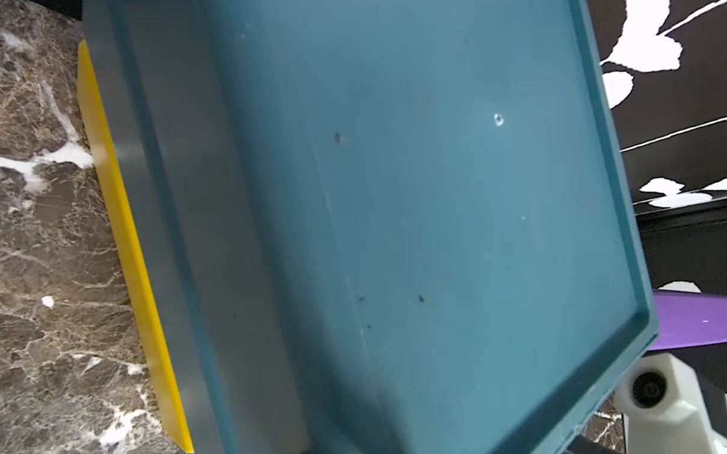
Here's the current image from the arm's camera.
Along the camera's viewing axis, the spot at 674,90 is 0.378 m out.
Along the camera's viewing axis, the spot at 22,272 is 0.230 m out.
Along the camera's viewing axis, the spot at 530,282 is 0.135 m out.
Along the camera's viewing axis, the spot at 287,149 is 0.083 m out.
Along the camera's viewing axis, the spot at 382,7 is 0.111 m out.
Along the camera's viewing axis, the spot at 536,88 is 0.156 m out.
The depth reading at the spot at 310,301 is 0.081 m.
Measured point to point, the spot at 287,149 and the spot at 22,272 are 0.235 m apart.
